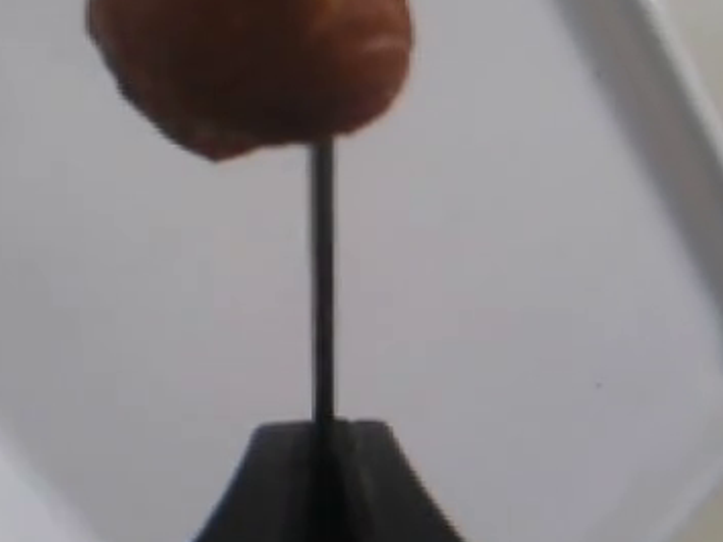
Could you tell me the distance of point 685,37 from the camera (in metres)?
0.265

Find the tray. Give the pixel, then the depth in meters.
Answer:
(638, 194), 0.259 meters

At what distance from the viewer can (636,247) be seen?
26.0 centimetres

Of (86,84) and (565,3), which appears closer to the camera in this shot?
(86,84)

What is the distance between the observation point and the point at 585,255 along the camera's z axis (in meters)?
0.252

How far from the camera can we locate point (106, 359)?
19.7 centimetres

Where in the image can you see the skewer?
(324, 294)

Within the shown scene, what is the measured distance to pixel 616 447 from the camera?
263 millimetres

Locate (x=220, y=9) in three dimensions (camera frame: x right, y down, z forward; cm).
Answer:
(-1.2, -2.3, 8.5)

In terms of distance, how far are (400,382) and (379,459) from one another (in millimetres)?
125

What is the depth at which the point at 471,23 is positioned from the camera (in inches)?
9.05

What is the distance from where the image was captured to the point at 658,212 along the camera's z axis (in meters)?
0.263

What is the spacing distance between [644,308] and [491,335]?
0.048m

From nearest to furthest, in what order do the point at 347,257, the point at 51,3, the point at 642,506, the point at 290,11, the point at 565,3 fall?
the point at 290,11
the point at 51,3
the point at 347,257
the point at 565,3
the point at 642,506

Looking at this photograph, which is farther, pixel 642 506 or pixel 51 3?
pixel 642 506

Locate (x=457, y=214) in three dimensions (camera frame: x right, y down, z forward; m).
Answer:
(0.022, -0.013, 0.233)

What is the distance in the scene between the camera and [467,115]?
0.760ft

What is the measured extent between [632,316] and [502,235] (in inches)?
1.83

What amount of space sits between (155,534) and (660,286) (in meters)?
0.143

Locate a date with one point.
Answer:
(251, 19)
